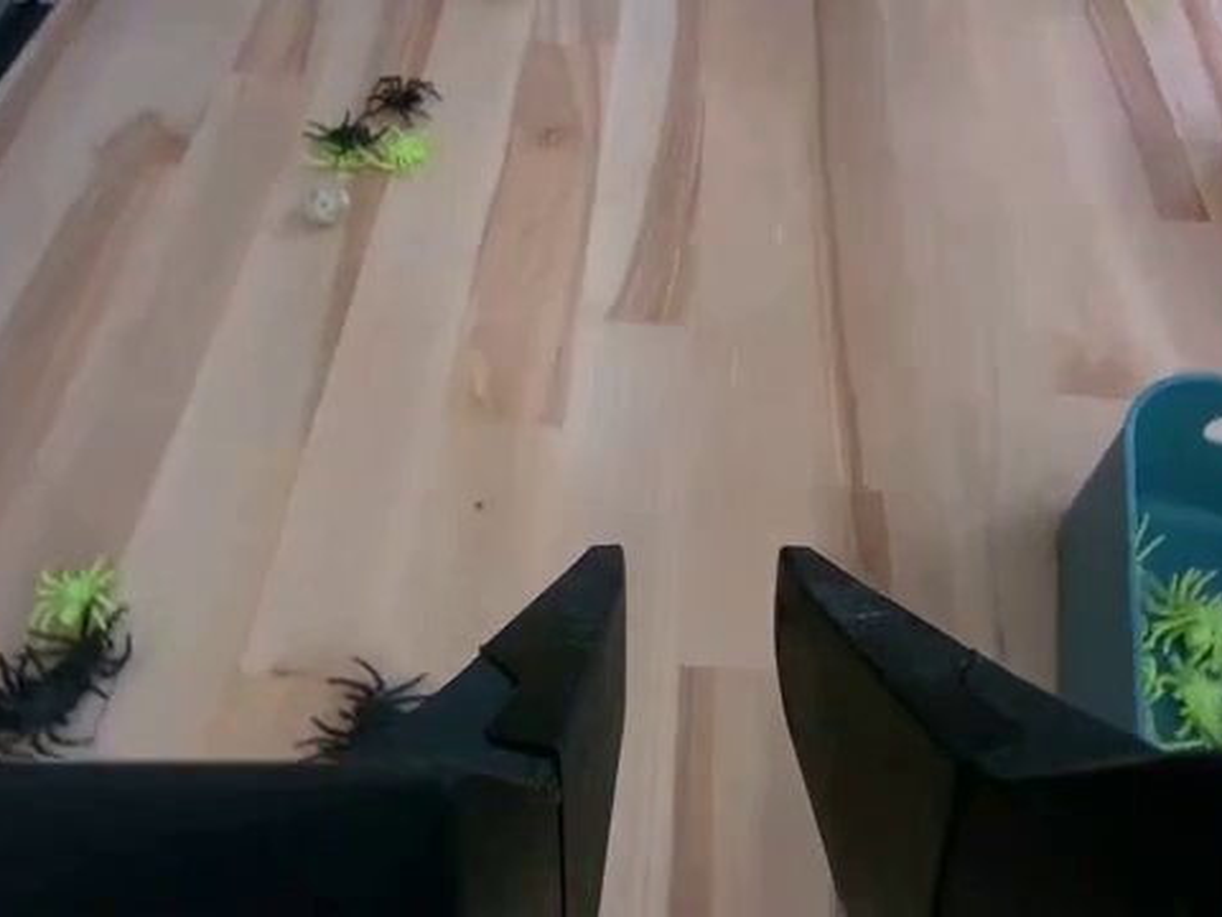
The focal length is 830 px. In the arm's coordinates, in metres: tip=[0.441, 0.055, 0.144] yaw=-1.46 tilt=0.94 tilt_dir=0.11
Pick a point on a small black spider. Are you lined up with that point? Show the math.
Small black spider: pixel (398, 100)
Going straight down, the gripper lands at: (676, 804)
Error right in the image ≈ -0.119 m
Error up in the image ≈ 0.290 m
Image right, in the arm's axes = (cos(yaw), sin(yaw)) = (cos(-1.46), sin(-1.46)) = (0.111, -0.994)
Image up, in the arm's axes = (-sin(yaw), cos(yaw)) = (0.994, 0.111)
Move = error right · image right + error up · image up = -0.119 · (0.111, -0.994) + 0.290 · (0.994, 0.111) = (0.275, 0.150) m
Target = tip + move = (0.441, 0.055) + (0.275, 0.150) = (0.716, 0.205) m
Distance to move = √(0.275² + 0.150²) = 0.313 m
Lined up (within 0.02 m)? 0.313 ≥ 0.02, so no
